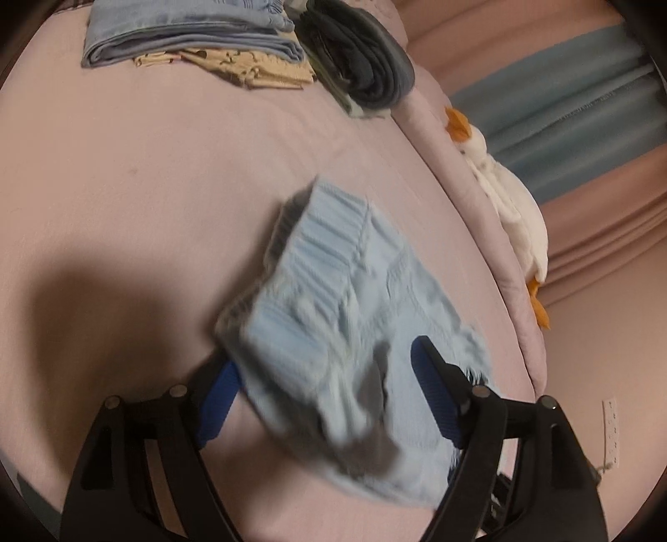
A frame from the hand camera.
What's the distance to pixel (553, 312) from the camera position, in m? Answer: It's roughly 1.235 metres from the lens.
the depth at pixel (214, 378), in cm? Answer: 7.9 centimetres.
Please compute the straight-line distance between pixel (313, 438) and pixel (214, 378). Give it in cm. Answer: About 6.1 centimetres, straight-line.
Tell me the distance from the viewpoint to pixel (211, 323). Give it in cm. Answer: 10.1 centimetres from the camera.
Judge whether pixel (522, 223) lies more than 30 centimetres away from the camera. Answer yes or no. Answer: yes
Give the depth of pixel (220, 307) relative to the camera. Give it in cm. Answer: Around 10.6 centimetres.
